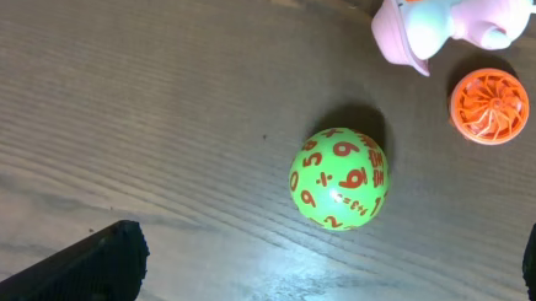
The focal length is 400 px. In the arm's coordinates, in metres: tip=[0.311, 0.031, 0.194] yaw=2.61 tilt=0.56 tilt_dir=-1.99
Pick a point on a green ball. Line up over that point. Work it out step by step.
Green ball: pixel (339, 176)
Spot straight below the gripper: (341, 182)
Error right in the image: about -0.001 m
Error up in the image: about 0.004 m
Image right, in the arm's axes = (cos(yaw), sin(yaw)) = (cos(2.61), sin(2.61)) = (-0.862, 0.507)
Image up, in the arm's axes = (-sin(yaw), cos(yaw)) = (-0.507, -0.862)
Move = error right * image right + error up * image up = -0.001 * (-0.862, 0.507) + 0.004 * (-0.507, -0.862) = (-0.001, -0.004) m
New position = tip + move = (0.311, 0.031) + (-0.001, -0.004) = (0.310, 0.027) m
Distance to move = sqrt((-0.001)^2 + (-0.004)^2) = 0.004 m
Lined up before the move (within 0.02 m)? 0.004 < 0.02, so yes
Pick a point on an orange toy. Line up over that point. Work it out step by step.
Orange toy: pixel (489, 101)
Spot straight below the gripper: (341, 182)
Error right in the image: about 0.099 m
Error up in the image: about 0.052 m
Image right, in the arm's axes = (cos(yaw), sin(yaw)) = (cos(2.61), sin(2.61)) = (-0.862, 0.507)
Image up, in the arm's axes = (-sin(yaw), cos(yaw)) = (-0.507, -0.862)
Move = error right * image right + error up * image up = 0.099 * (-0.862, 0.507) + 0.052 * (-0.507, -0.862) = (-0.112, 0.005) m
New position = tip + move = (0.311, 0.031) + (-0.112, 0.005) = (0.199, 0.036) m
Distance to move = sqrt((-0.112)^2 + 0.005^2) = 0.112 m
Lined up before the move (within 0.02 m)? 0.112 >= 0.02, so no
